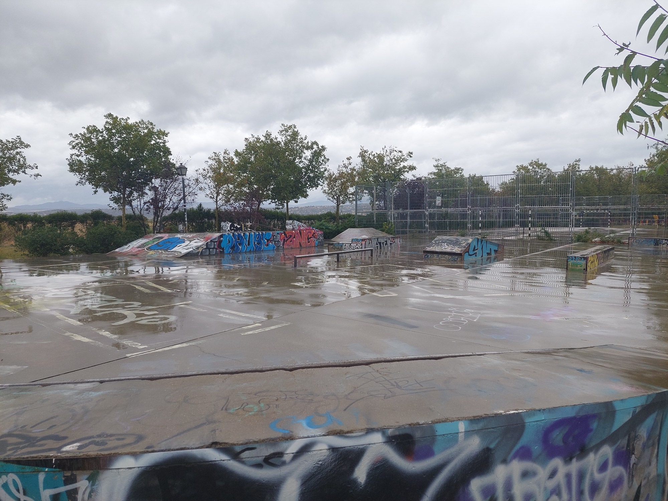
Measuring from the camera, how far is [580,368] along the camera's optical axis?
10.3 feet

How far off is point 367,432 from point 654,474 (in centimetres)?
212

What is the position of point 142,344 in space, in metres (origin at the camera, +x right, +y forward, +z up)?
(-2.75, 5.70, -1.35)

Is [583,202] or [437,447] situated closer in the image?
[437,447]

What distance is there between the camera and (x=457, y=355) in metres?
3.61

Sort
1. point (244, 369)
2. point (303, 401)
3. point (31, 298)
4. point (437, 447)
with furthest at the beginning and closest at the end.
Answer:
point (31, 298) → point (244, 369) → point (303, 401) → point (437, 447)

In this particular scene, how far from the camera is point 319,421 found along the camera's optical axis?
7.13 feet

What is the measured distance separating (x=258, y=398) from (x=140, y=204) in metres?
25.0

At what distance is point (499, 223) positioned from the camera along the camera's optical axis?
24.3 m

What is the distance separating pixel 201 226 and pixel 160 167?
21.9 feet

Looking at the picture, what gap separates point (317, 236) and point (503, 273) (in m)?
15.3

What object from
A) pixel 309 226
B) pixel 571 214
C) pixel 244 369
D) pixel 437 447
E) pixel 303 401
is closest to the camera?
pixel 437 447

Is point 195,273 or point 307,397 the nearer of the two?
point 307,397

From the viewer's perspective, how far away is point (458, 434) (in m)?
2.08

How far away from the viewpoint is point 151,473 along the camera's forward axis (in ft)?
6.10

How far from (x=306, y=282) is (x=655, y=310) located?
749 centimetres

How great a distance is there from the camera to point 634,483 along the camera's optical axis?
251 cm

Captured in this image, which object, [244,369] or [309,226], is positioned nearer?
[244,369]

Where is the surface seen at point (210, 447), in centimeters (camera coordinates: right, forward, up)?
(-59, 190, -94)

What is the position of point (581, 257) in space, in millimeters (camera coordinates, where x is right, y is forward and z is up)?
(7462, 12008, -207)

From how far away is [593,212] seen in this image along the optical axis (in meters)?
22.7

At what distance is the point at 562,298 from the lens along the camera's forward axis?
27.1 ft

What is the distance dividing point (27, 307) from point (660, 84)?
1005 centimetres
